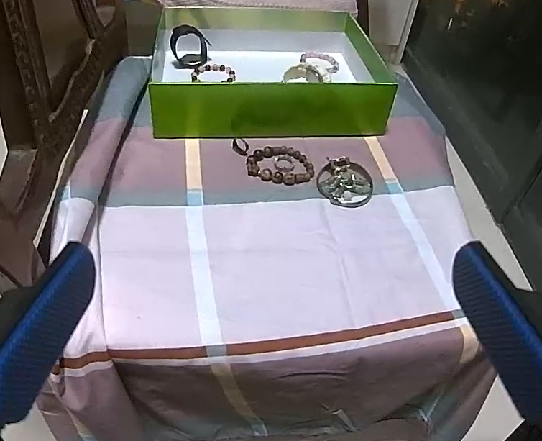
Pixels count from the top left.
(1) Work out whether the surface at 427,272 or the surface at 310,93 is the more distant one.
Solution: surface at 310,93
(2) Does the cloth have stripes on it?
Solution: Yes, the cloth has stripes running across it.
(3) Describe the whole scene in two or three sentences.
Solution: A green box with a white inside sits at the far end of a surface covered with a striped cloth, and it holds a black band and some bracelets. A brown beaded bracelet and a few other small accessories lie on the cloth just in front of the box. Two dark blue gripper fingers come in from the left and right edges.
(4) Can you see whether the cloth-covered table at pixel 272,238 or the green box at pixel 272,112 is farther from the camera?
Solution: green box
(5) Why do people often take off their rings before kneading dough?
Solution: They take them off so that dough doesn't get stuck in the rings.
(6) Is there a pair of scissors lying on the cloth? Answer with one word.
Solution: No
